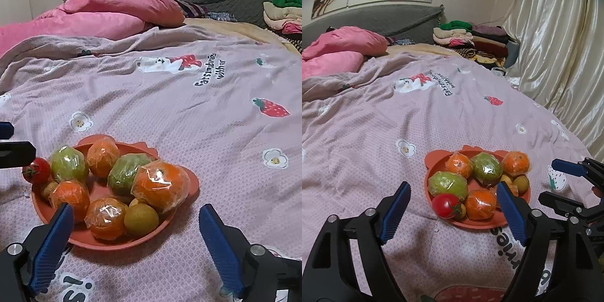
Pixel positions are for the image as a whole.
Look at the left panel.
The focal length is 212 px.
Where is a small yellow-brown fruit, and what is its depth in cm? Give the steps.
Position in the image: (141, 219)
Edge pixels: (124, 224), (157, 214)
Span in pixels = sqrt((157 - 124)^2 + (224 - 214)^2) = 34 px
Physical span ≈ 2.7 cm
Depth = focal length * physical span / span in pixels = 212 * 2.7 / 34 = 16.8 cm
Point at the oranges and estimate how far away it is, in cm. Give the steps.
Position in the image: (161, 184)
Edge pixels: (137, 170), (184, 199)
Span in pixels = sqrt((184 - 137)^2 + (199 - 170)^2) = 55 px
Physical span ≈ 4.3 cm
Depth = focal length * physical span / span in pixels = 212 * 4.3 / 55 = 16.6 cm
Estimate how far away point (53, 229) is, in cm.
8.4
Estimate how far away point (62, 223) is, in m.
0.093
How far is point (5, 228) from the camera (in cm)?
18.1
